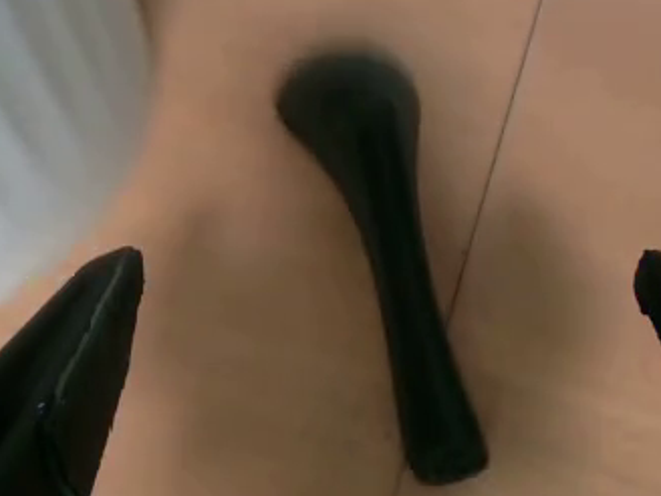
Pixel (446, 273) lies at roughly 8.8 inches from the camera.
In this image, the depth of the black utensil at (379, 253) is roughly 8.2 inches.
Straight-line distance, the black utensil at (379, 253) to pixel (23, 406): 5.4 inches.
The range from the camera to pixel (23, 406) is 3.3 inches.
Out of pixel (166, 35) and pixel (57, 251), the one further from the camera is pixel (166, 35).
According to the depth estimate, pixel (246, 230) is 8.8 inches from the camera.
